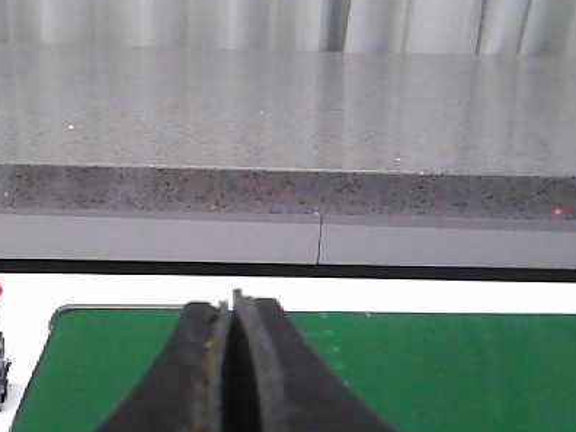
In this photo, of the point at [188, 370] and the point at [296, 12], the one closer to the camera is the point at [188, 370].
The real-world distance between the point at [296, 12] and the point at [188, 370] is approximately 103.4 centimetres.
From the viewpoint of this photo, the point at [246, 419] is 10.4 centimetres away.
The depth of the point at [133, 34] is 106.9 centimetres.
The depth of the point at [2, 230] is 57.5 centimetres.
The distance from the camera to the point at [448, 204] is 58.8 centimetres.
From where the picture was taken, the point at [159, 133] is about 64.7 centimetres away.
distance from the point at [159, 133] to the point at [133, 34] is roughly 48.3 centimetres
